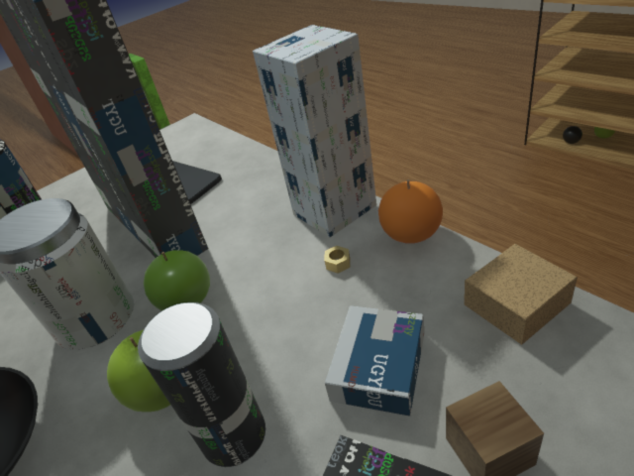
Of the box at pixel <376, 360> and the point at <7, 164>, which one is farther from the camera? point at <7, 164>
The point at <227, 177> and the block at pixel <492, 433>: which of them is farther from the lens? point at <227, 177>
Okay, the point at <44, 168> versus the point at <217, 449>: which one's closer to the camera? point at <217, 449>
